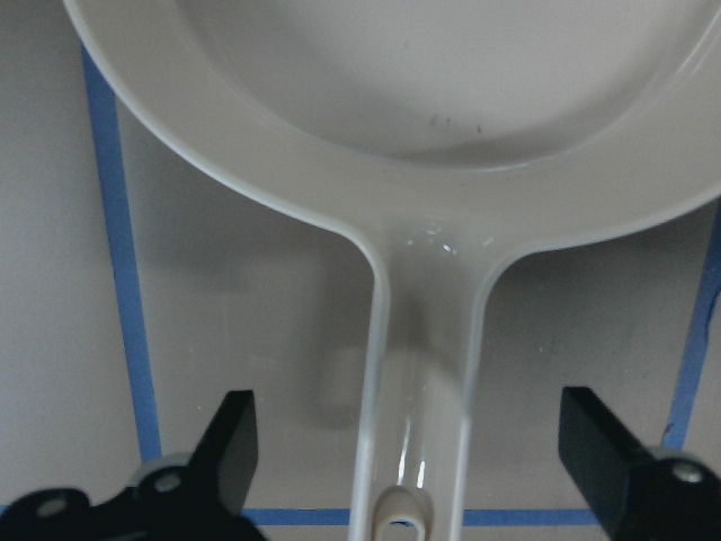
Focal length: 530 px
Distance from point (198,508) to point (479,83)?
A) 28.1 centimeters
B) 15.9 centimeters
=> B) 15.9 centimeters
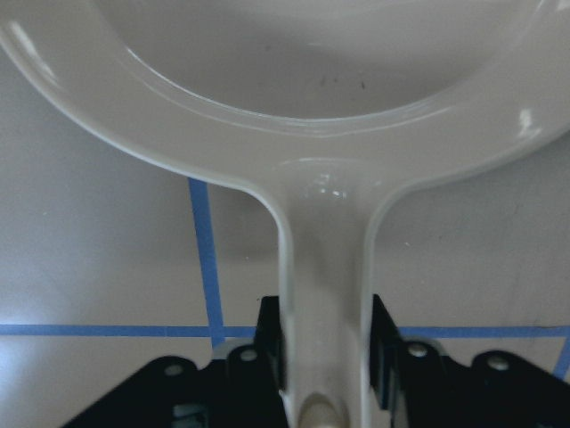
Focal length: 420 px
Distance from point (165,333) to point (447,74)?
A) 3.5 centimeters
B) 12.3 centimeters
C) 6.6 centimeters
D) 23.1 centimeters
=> D) 23.1 centimeters
